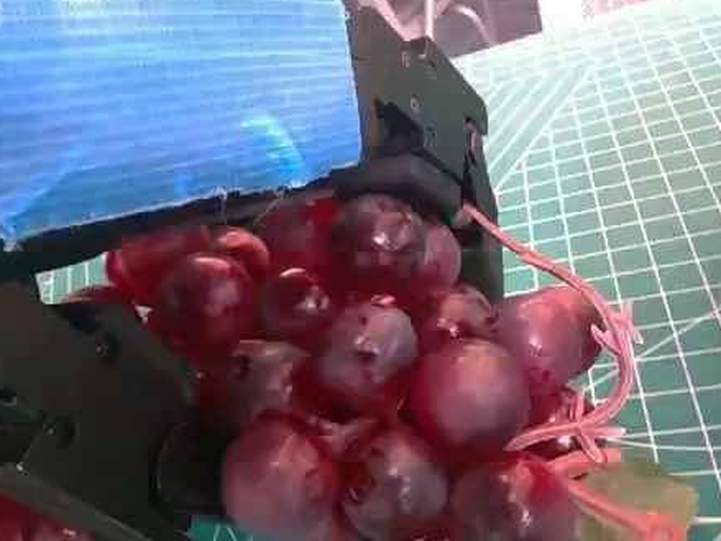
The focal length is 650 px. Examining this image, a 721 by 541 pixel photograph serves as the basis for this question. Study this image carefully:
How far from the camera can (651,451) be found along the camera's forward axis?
4.86 inches

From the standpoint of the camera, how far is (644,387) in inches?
5.34

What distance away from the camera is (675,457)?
4.75 inches

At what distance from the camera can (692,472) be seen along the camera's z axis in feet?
0.39
